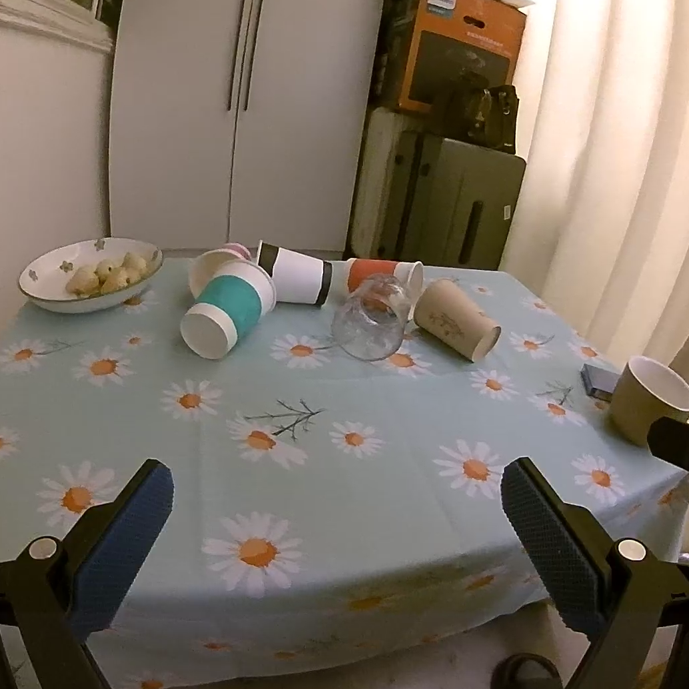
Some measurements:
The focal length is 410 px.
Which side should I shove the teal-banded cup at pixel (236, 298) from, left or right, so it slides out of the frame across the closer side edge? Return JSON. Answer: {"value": "right"}
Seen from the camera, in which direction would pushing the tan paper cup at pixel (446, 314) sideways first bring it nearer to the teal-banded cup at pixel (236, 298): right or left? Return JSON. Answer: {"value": "left"}
